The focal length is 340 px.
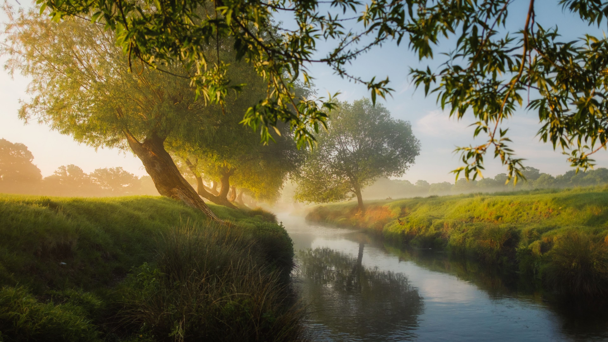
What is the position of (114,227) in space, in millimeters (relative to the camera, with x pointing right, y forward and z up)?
(-5514, 9766, -1643)

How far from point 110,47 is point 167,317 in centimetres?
1388

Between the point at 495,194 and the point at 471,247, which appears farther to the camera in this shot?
the point at 495,194

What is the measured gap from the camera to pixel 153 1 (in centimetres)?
391

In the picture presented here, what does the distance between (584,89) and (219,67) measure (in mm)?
4114

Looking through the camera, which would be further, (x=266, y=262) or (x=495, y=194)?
(x=495, y=194)

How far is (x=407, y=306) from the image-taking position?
375 inches

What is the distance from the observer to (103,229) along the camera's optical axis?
30.1 ft

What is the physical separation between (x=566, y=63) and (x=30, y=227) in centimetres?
959

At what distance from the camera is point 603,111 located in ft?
13.3

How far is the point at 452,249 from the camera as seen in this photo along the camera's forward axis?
17500 mm

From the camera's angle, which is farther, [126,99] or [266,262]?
[126,99]

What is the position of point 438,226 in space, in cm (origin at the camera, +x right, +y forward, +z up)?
(826, 2056, -339)

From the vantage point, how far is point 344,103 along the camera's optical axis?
125 ft

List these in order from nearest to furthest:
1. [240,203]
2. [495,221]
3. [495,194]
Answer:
[495,221]
[495,194]
[240,203]

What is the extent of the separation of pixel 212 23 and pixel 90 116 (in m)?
14.2

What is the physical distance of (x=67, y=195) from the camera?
6469cm

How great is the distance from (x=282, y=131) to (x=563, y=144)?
70.9 feet

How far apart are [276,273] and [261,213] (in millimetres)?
22288

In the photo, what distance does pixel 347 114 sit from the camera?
37.6m

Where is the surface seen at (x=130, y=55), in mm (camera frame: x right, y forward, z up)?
(-2086, 4027, 1384)

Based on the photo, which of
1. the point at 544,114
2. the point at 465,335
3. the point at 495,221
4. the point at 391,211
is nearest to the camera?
the point at 544,114

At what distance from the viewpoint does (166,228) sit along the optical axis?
1174 cm
